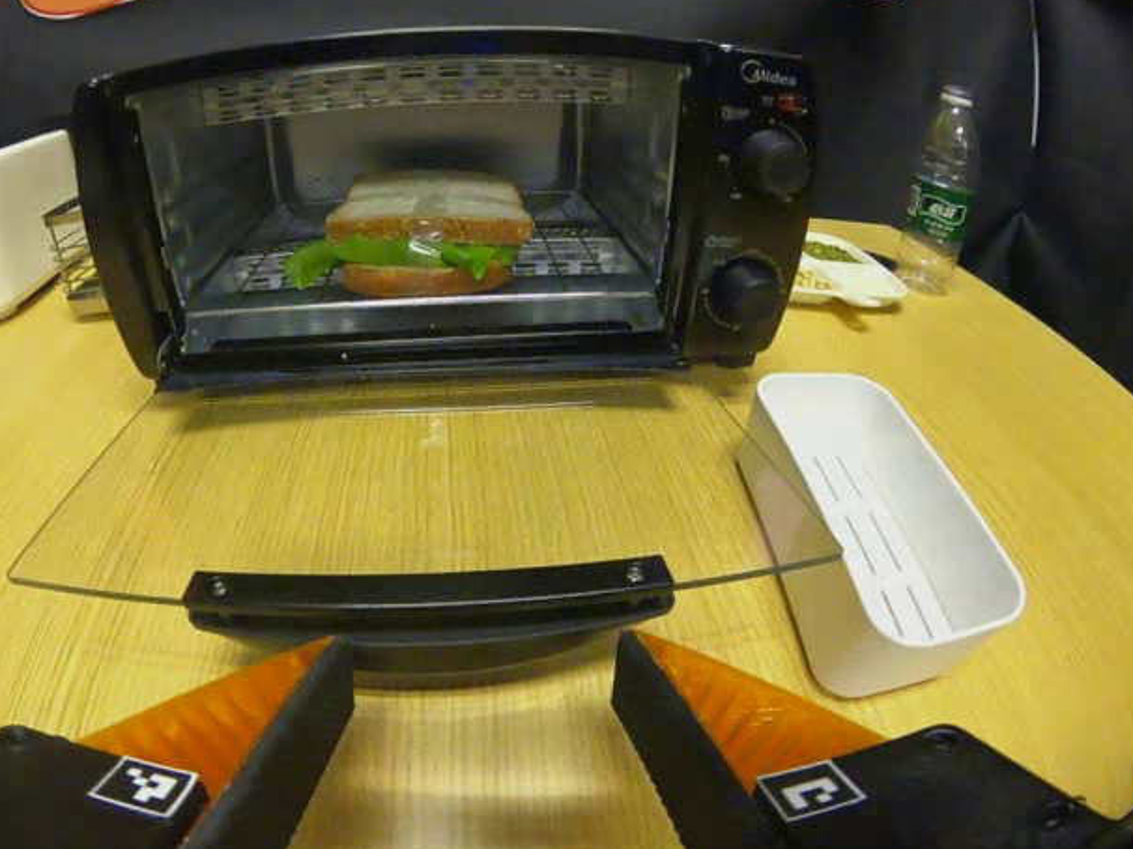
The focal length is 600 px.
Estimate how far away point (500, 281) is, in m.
0.281
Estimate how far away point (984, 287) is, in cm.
45.3
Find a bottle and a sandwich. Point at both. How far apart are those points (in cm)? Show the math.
Bottle: pixel (946, 159), depth ≈ 35.0 cm
Sandwich: pixel (432, 229), depth ≈ 26.5 cm
Gap across the image ≈ 42.3 cm
Depth gap = 35.0 - 26.5 = 8.5 cm
Straight-line distance = √(gap across the image² + depth gap²) = √(42.3² + 8.5²) = 43.1 cm
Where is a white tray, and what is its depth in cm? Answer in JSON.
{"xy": [898, 608], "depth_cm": 17.3}
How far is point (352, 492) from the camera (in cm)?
24.5
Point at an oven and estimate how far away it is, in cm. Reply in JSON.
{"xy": [640, 131], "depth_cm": 27.8}
